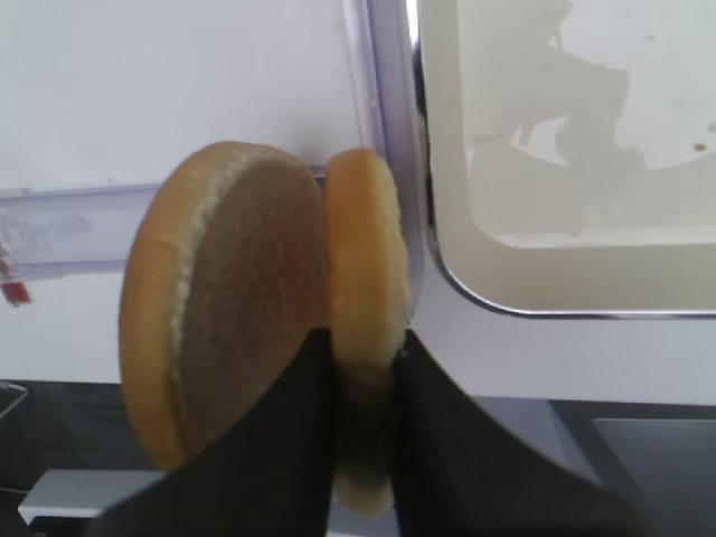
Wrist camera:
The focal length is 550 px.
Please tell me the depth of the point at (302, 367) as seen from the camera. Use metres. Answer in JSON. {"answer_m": 0.097}
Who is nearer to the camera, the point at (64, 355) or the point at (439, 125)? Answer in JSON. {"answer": "point at (439, 125)"}
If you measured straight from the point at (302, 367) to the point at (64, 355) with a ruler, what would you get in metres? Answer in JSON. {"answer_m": 0.203}
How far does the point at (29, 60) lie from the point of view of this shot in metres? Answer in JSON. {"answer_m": 0.182}
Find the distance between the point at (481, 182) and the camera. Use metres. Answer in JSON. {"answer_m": 0.173}
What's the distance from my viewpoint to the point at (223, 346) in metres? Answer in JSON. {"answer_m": 0.124}
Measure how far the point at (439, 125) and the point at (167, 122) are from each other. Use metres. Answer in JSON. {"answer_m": 0.090}
